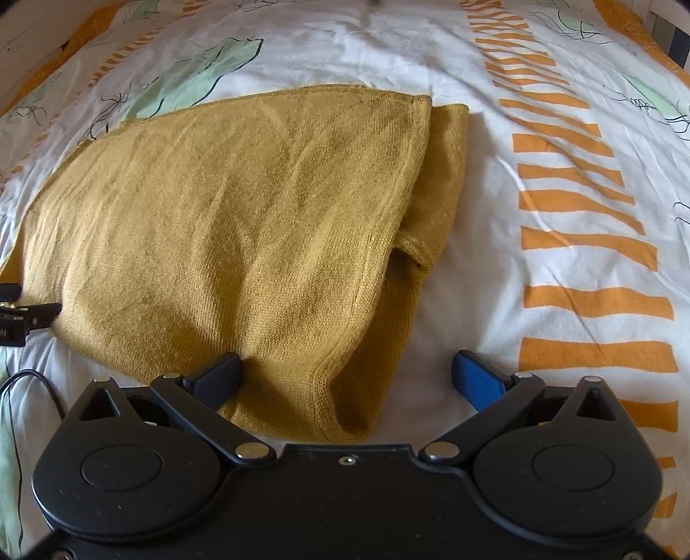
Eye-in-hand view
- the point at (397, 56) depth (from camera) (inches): 9.9
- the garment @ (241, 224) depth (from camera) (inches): 6.4
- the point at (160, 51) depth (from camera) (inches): 17.7
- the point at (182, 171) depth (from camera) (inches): 7.5
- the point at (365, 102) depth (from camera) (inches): 7.7
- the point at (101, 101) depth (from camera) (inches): 14.4
